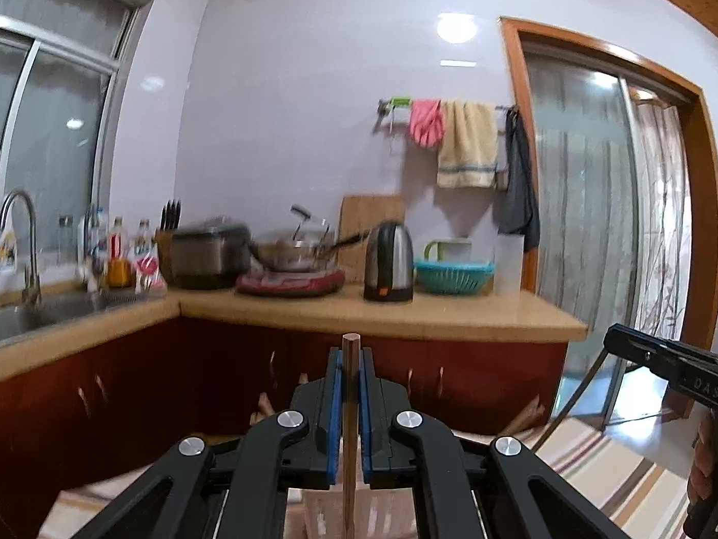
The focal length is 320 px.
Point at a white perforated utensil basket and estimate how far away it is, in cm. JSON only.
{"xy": [329, 516], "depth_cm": 26.3}
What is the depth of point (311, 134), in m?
1.274
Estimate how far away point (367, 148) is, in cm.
123.2
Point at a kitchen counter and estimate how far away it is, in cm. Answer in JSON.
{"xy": [402, 310], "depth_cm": 81.2}
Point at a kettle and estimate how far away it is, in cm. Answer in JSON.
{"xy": [390, 261], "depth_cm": 85.4}
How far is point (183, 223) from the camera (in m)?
1.461
